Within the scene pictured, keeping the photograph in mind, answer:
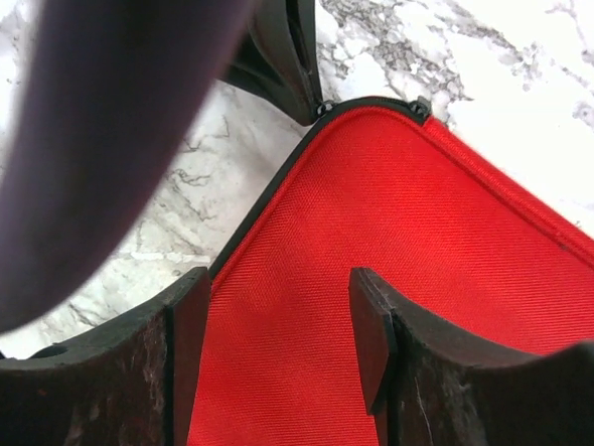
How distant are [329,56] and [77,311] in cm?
28.6

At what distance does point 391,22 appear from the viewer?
0.318 metres

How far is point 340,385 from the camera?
0.219 metres

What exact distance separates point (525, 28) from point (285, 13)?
26.0 cm

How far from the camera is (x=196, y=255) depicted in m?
0.314

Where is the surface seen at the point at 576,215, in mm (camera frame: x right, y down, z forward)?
(229, -6, 321)

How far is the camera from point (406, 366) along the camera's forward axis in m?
0.081

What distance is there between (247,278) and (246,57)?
11.3 cm

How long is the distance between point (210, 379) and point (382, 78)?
0.254m

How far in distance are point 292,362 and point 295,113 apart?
0.139m

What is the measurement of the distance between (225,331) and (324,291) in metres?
0.058

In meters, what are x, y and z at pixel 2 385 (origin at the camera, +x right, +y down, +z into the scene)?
(-0.034, 0.019, 0.045)

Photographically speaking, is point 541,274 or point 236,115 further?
point 236,115

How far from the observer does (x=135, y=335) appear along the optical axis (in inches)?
3.26

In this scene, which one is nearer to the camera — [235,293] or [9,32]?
[235,293]

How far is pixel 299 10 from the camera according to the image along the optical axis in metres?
0.167

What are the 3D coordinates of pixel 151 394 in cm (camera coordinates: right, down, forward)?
(-3.2, 3.8, 8.6)

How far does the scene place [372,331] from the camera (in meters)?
0.111

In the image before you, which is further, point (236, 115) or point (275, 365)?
point (236, 115)

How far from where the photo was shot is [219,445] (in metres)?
0.212

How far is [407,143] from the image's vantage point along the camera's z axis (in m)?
0.221
